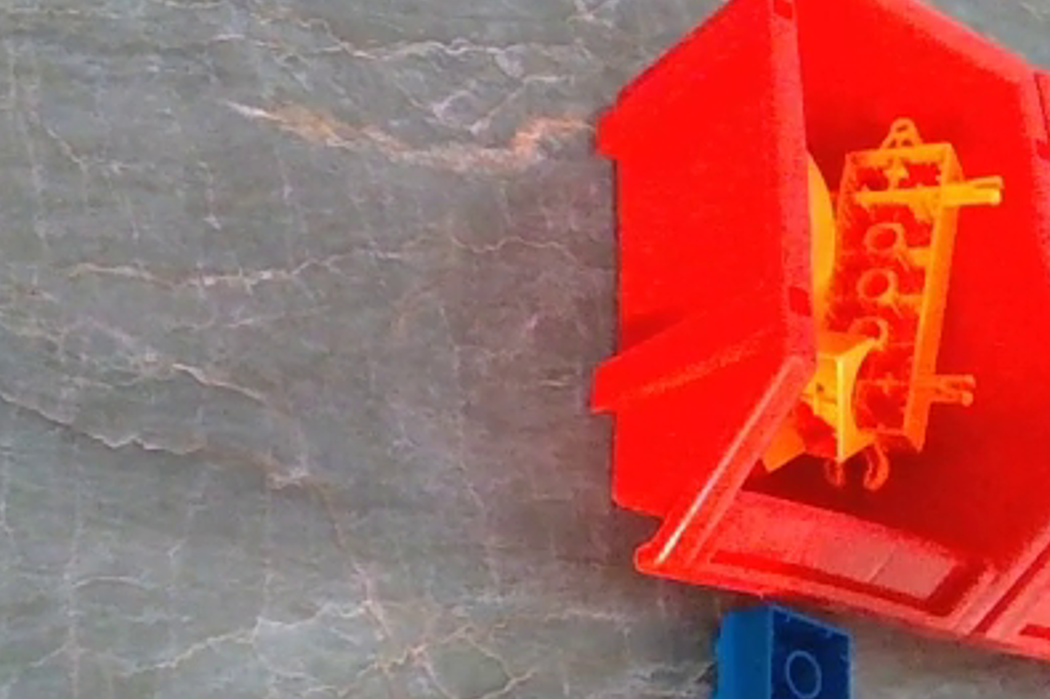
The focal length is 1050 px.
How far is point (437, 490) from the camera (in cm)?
27.7
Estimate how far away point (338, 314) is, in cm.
27.9
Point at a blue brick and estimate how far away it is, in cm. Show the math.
Position in the image: (780, 657)
Opposite edges: (719, 668), (849, 679)
Size in pixels = sqrt((849 - 719)^2 + (679 - 668)^2) = 130 px
Real size ≈ 3.7 cm
Depth = focal length * real size / size in pixels = 1050 * 3.7 / 130 = 29.9 cm
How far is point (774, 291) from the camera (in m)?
0.25
